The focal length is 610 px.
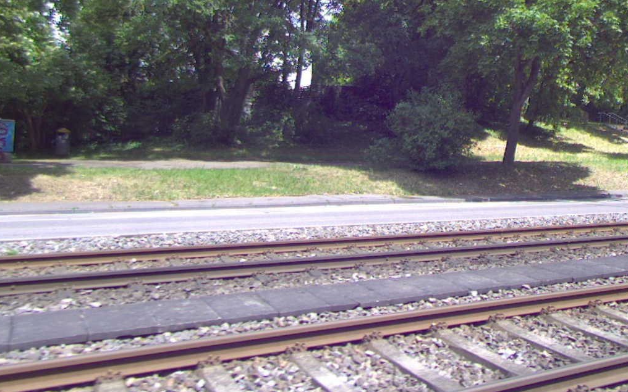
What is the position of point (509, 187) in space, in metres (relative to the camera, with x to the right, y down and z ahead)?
(6.62, -0.27, 20.14)

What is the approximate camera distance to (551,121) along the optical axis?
35.6 meters

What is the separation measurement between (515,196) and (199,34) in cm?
1675

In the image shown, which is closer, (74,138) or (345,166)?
(345,166)

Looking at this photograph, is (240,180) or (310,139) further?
(310,139)

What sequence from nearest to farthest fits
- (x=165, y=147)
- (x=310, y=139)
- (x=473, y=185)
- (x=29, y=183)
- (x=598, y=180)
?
(x=29, y=183) < (x=473, y=185) < (x=598, y=180) < (x=165, y=147) < (x=310, y=139)

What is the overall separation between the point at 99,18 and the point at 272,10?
7568 millimetres

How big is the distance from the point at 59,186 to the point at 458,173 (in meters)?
12.5

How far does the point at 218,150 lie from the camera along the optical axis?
2412 cm

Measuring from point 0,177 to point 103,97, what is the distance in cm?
1436

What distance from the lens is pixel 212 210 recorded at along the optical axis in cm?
1295

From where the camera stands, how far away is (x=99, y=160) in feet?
65.3

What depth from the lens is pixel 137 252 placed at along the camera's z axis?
7.99 metres

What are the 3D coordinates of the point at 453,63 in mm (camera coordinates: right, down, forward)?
(5161, -4684, 21853)

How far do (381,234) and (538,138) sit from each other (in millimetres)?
27100

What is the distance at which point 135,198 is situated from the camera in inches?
580

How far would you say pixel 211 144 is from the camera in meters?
26.2

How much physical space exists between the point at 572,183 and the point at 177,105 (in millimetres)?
17885

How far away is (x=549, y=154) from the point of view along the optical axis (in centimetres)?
2626

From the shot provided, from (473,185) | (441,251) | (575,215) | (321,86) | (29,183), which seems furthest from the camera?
(321,86)

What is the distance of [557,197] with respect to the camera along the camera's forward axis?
17.5 metres

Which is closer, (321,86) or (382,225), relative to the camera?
(382,225)

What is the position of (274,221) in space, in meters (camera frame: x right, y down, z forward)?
(-0.62, 0.38, 9.85)
